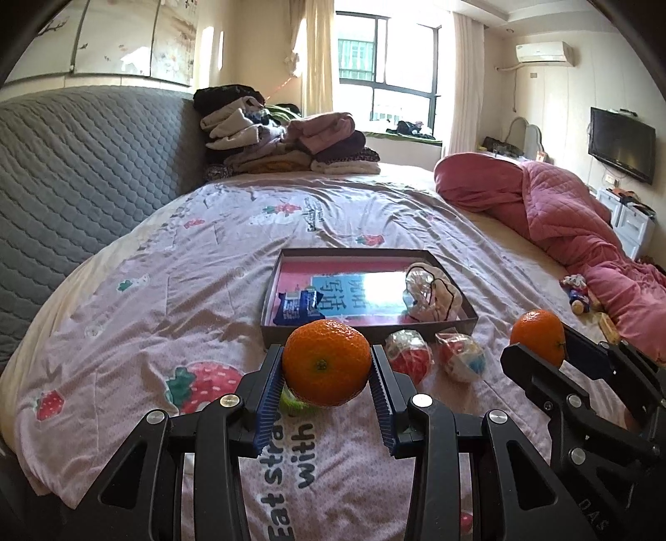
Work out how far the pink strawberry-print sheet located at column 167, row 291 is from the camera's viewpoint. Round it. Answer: Its depth is about 39 cm.
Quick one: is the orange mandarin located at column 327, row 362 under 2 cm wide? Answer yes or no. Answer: No.
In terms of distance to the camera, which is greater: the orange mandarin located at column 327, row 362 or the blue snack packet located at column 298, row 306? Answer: The blue snack packet is further away.
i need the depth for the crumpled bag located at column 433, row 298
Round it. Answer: It's roughly 36 cm from the lens.
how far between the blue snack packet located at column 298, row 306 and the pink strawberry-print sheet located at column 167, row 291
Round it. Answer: About 25 cm.
